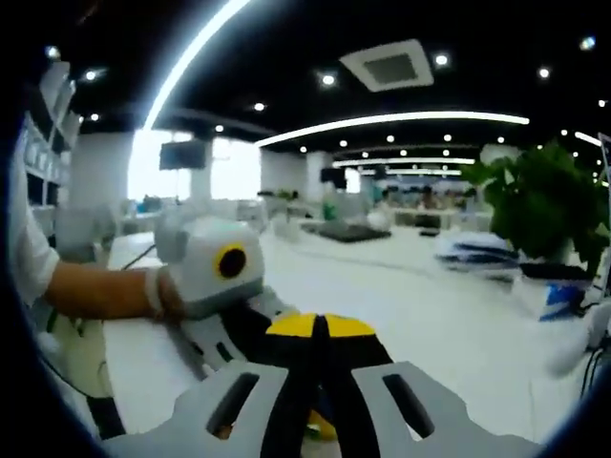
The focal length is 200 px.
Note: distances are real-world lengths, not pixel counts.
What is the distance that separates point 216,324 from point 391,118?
4.238m

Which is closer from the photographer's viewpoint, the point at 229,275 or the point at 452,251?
the point at 229,275

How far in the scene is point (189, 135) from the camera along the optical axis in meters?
3.623

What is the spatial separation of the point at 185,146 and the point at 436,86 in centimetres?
372.0

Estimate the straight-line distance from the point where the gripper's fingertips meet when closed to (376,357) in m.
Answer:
0.066

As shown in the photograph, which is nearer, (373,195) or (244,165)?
(373,195)

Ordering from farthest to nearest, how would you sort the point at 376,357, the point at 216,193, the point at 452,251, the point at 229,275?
the point at 216,193 → the point at 452,251 → the point at 229,275 → the point at 376,357

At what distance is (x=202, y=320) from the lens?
0.389ft

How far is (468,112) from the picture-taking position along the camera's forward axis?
2.593 meters

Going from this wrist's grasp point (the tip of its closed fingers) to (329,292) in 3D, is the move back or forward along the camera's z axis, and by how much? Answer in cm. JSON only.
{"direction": "forward", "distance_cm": 17.5}

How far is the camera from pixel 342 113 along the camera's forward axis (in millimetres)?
3846

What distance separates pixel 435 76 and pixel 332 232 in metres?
3.137

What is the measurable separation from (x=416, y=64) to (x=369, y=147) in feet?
11.562

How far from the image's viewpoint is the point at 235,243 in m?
0.130

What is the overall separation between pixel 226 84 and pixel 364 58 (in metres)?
2.221

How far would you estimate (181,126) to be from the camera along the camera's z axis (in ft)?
11.231

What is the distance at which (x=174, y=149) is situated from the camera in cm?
176.9

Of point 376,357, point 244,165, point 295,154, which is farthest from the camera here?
point 295,154

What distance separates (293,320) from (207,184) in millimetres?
4817

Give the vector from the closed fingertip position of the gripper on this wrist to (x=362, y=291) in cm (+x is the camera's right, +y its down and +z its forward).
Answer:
(6.1, 5.4, 17.6)

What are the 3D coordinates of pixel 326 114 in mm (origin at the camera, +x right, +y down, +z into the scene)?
(203, -2352, 3950)

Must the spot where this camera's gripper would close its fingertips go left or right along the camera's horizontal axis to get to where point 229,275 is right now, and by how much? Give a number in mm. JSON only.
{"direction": "left", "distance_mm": 72}

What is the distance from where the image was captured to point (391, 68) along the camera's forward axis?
1.903 m

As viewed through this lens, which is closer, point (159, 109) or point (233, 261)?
point (233, 261)

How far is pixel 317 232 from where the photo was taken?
794 millimetres

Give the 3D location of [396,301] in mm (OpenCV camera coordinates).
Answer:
(115, 114, 260)

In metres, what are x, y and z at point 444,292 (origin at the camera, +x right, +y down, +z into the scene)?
(0.208, 0.114, 0.269)
